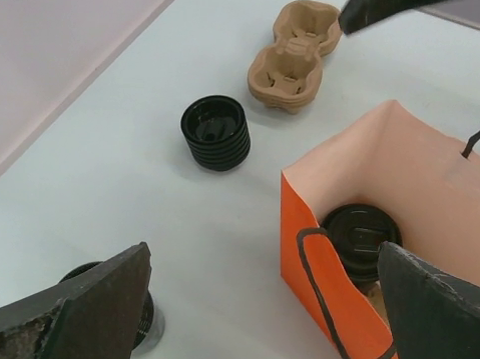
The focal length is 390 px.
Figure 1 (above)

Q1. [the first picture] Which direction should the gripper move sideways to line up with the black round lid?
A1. right

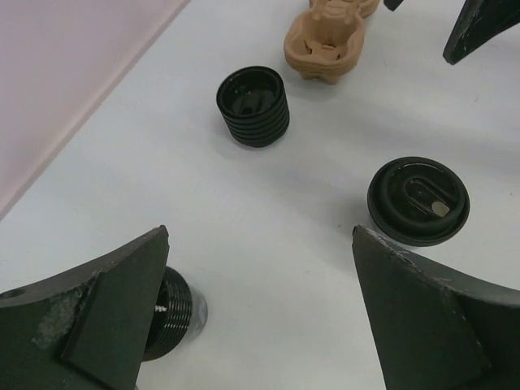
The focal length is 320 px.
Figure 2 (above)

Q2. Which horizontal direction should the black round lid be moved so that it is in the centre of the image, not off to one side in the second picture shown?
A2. left

